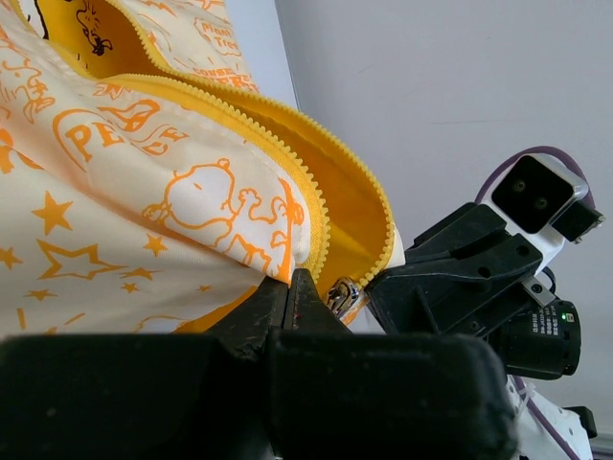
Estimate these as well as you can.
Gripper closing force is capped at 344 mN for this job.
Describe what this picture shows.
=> A robot gripper is at the zipper of an open white pouch with orange cartoon prints and a yellow lining, with another black gripper and its camera on the right.
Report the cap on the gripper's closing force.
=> The closing force is capped at 344 mN.
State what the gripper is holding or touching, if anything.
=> The zipper end of a pouch
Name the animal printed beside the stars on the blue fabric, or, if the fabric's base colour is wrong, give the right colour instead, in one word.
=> White
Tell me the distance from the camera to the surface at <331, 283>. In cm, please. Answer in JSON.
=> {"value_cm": 17.0}
